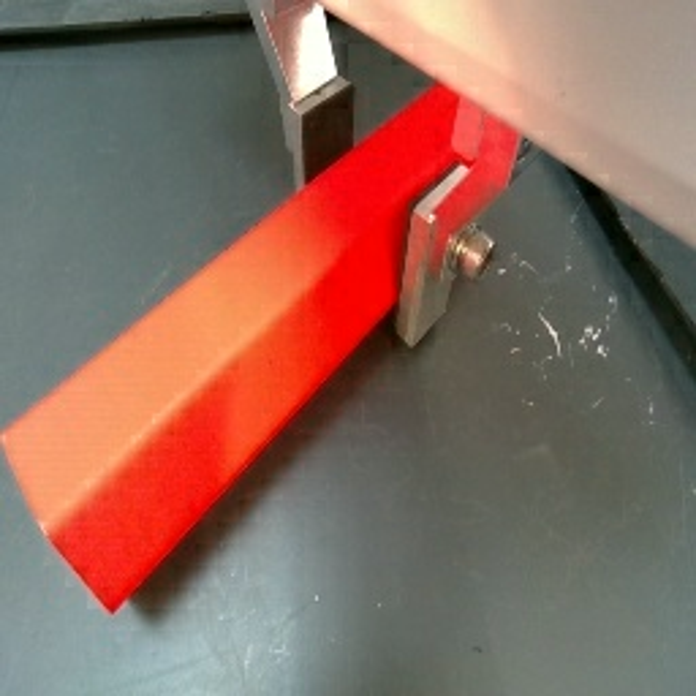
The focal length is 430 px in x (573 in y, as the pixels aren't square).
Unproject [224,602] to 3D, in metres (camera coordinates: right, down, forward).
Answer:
(-0.029, 0.048, 0.107)

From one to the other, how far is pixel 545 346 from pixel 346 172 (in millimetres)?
81

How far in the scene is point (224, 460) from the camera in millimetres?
102

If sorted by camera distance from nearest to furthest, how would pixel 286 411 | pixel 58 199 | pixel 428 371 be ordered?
pixel 286 411 → pixel 428 371 → pixel 58 199

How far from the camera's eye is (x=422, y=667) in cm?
10.2

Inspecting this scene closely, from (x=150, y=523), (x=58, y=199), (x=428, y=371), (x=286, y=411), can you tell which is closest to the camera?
(x=150, y=523)

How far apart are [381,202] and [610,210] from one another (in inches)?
4.25

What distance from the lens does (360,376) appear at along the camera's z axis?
0.138 meters

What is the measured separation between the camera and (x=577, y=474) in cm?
12.5

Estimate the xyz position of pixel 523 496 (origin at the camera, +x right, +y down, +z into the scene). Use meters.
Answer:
(0.053, 0.031, 0.122)

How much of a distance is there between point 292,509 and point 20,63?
8.84 inches

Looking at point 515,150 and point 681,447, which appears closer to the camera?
point 515,150

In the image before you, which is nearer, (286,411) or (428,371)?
(286,411)

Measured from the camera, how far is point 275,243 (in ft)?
0.364

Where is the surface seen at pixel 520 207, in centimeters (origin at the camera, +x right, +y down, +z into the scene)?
(7.6, -4.5, 17.7)

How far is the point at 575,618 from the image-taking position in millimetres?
108

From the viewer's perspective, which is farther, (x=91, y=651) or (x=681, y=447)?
(x=681, y=447)

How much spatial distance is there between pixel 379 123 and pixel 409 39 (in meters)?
0.130

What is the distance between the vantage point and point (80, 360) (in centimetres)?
13.7

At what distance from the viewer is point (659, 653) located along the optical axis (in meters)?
0.105

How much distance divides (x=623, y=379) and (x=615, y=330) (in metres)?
0.016

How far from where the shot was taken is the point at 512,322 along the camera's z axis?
0.150 meters

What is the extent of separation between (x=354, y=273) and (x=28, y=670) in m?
0.107
